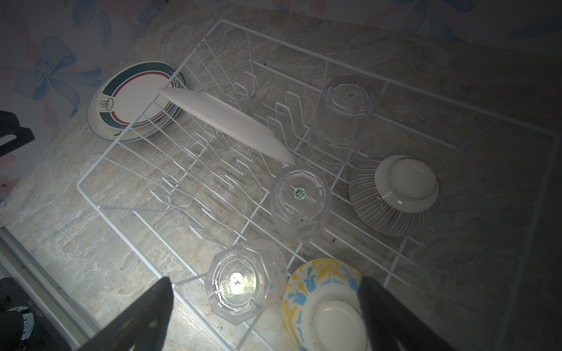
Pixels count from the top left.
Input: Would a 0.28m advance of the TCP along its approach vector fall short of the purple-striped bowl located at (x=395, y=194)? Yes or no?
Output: no
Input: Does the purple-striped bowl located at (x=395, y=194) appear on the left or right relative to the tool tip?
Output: right
